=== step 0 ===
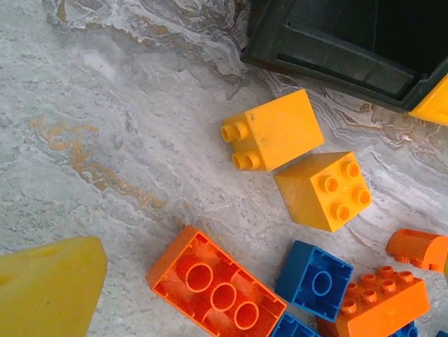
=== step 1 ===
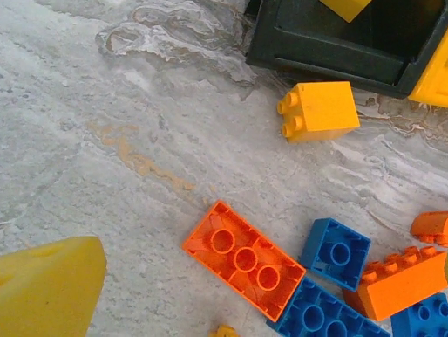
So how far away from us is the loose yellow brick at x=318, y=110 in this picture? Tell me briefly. Around 8.4 in.
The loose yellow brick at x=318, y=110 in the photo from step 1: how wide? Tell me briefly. About 2.0 in across.
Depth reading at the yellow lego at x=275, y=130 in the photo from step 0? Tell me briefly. It's roughly 6.8 in from the lens.
